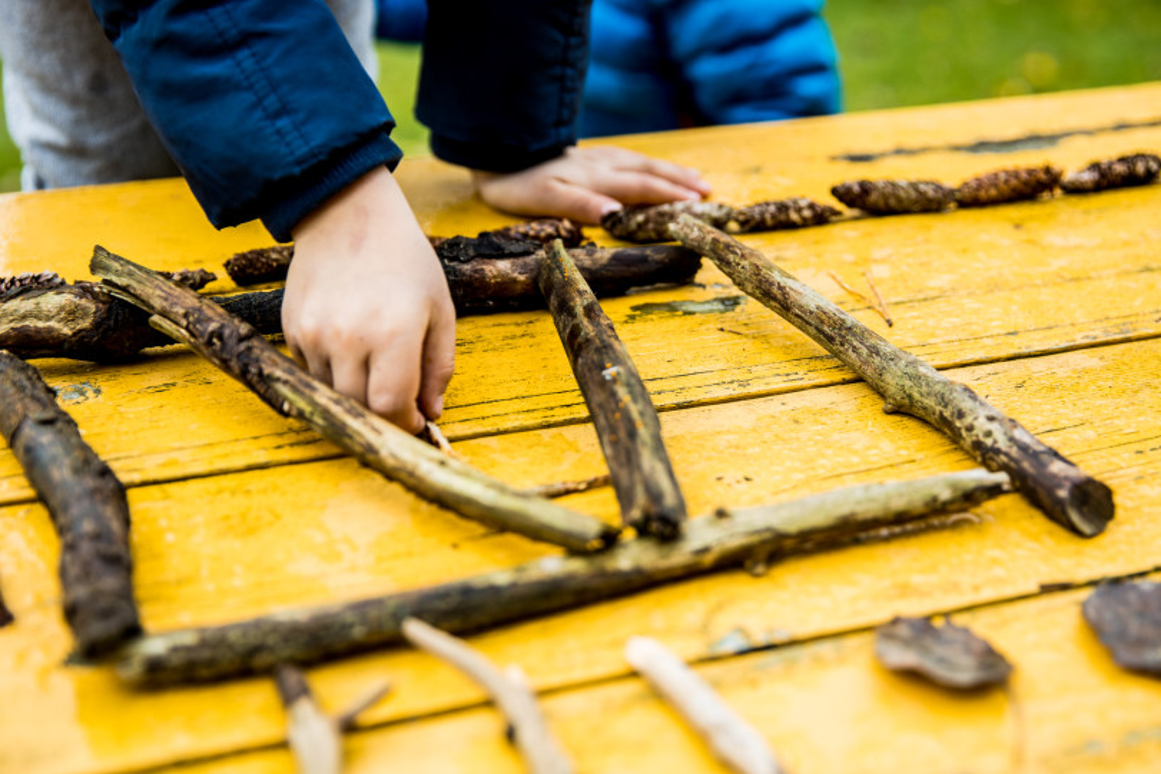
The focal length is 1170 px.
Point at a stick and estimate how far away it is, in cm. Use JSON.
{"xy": [553, 584], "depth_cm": 37.4}
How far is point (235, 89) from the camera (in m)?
0.464
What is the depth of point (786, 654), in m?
0.371
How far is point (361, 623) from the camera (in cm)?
36.0
